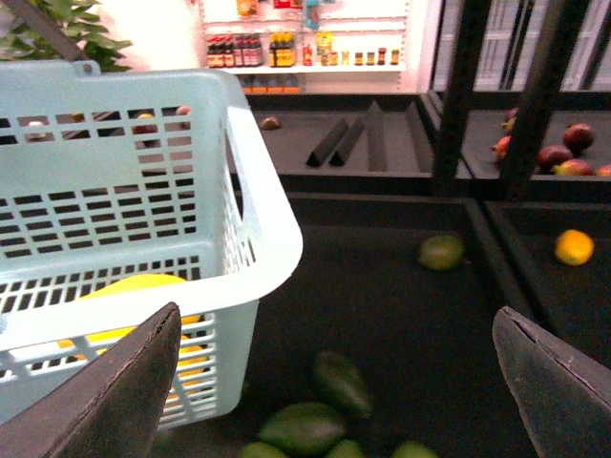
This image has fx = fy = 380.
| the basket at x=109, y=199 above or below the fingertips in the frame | above |
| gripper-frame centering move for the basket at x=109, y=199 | 20.0 centimetres to the left; 8.6 centimetres down |
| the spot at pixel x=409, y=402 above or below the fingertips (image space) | below |
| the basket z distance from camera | 36.8 centimetres |
